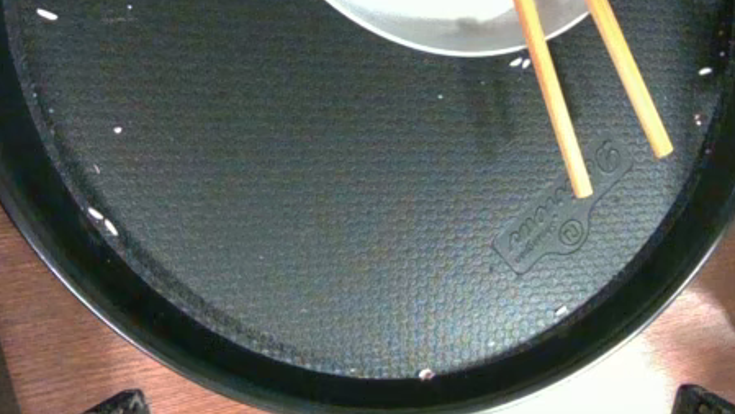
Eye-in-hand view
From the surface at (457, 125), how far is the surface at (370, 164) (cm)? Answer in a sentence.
The segment joining the surface at (457, 125) and the surface at (370, 164) has a length of 4.5 cm.
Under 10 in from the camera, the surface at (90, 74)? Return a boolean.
true
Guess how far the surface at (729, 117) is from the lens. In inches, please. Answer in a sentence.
The surface at (729, 117) appears at a camera distance of 10.5 in.
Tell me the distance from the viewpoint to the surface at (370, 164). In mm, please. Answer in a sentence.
The depth of the surface at (370, 164) is 242 mm.
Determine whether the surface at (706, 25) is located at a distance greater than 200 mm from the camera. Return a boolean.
true
